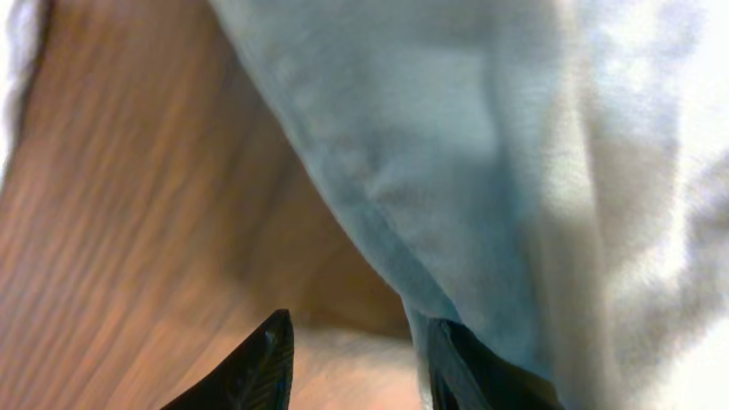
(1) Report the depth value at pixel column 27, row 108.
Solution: The camera is 10.5 cm from pixel column 27, row 108.
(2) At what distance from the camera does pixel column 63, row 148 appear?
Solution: I'd say 10.6 cm.
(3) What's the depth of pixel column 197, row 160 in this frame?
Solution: Pixel column 197, row 160 sits about 9.9 cm away.
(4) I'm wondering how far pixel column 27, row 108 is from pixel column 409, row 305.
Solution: Around 12.2 cm, point to point.
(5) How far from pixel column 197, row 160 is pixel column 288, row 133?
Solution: The distance is about 2.7 cm.
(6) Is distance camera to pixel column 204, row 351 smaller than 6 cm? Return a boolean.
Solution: false
